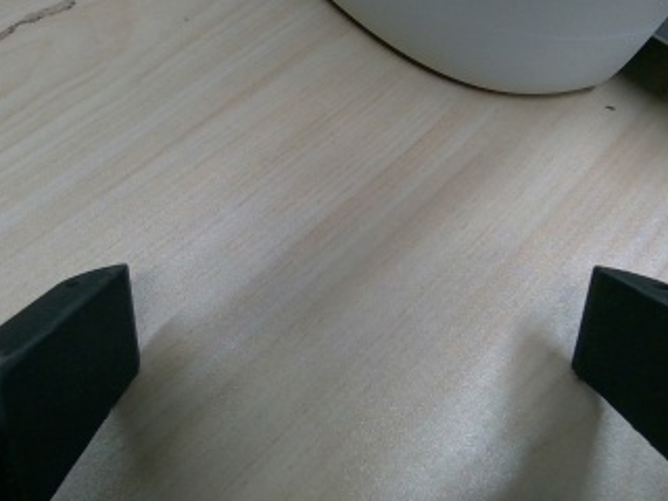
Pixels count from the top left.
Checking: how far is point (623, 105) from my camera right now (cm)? 13.5 centimeters
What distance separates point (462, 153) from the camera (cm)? 12.5 centimeters
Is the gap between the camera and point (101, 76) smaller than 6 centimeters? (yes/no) no
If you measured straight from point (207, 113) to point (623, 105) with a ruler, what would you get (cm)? 12.1 centimeters
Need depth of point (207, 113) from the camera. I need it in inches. 5.1 inches
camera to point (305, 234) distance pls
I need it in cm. 11.3 centimeters
